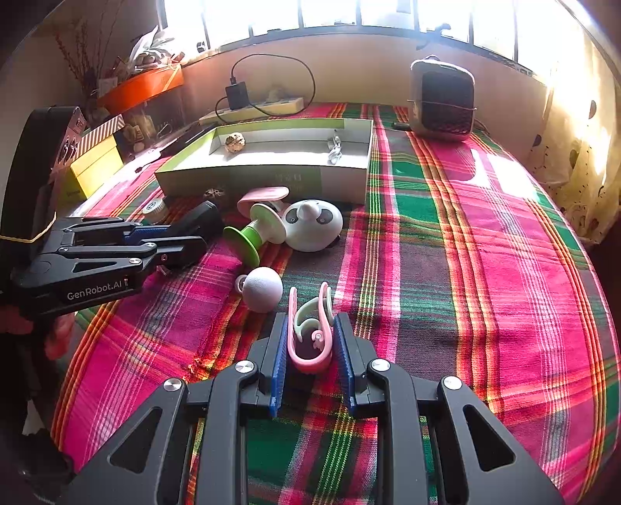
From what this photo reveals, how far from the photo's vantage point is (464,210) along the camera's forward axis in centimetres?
18.6

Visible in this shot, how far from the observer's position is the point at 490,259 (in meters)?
0.146

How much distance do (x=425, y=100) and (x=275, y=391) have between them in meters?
0.386

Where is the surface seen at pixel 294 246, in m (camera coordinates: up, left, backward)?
(0.010, 0.010, -0.167)

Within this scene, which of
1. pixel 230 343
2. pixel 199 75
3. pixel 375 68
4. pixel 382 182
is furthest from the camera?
pixel 199 75

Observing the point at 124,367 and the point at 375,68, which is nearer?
the point at 124,367

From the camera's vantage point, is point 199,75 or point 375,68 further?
point 199,75

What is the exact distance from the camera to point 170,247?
0.483 feet

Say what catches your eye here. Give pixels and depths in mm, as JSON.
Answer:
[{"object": "pink clip", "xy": [311, 365], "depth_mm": 102}]

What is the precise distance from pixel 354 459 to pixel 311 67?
0.684m

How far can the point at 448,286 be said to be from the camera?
0.137 m

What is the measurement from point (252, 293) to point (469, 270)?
147 mm

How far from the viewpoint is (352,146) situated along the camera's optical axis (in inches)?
11.15

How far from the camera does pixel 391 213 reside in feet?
0.604

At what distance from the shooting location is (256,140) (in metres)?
0.324

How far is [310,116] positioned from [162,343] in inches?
18.26

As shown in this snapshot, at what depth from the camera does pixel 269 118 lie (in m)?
0.443

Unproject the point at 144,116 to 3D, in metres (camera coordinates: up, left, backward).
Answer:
(0.383, 0.437, -0.437)
